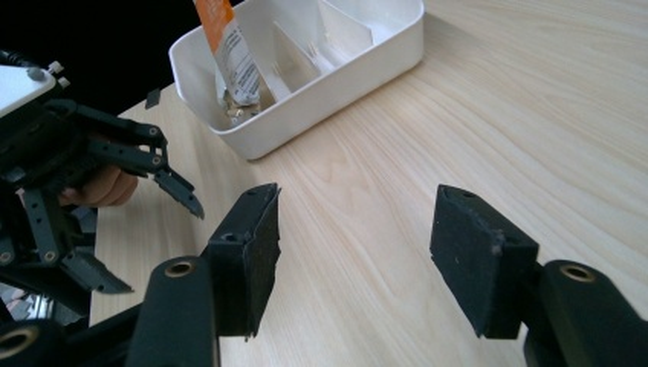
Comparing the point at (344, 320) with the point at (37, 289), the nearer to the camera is the point at (344, 320).
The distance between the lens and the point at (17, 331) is 5.4 cm.
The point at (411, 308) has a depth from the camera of 20.3 cm.
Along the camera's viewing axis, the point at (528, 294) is 6.9 cm out.
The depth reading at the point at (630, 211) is 19.3 cm.
